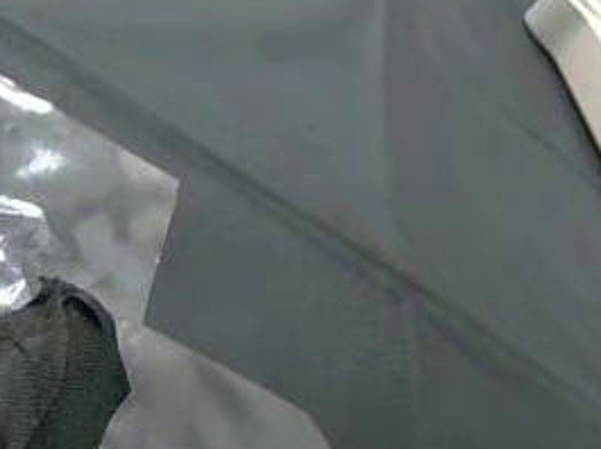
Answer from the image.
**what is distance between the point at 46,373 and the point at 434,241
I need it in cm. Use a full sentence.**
The distance from the point at 46,373 to the point at 434,241 is 20.8cm.

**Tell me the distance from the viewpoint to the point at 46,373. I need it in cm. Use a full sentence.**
Along the camera's viewing axis, the point at 46,373 is 8.4cm out.

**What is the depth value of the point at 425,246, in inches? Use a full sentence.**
From where the picture was taken, the point at 425,246 is about 10.8in away.

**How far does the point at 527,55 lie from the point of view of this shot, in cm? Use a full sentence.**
The point at 527,55 appears at a camera distance of 54.2cm.

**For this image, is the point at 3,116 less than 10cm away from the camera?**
no

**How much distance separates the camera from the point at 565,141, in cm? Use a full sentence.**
In this image, the depth of the point at 565,141 is roughly 47.7cm.

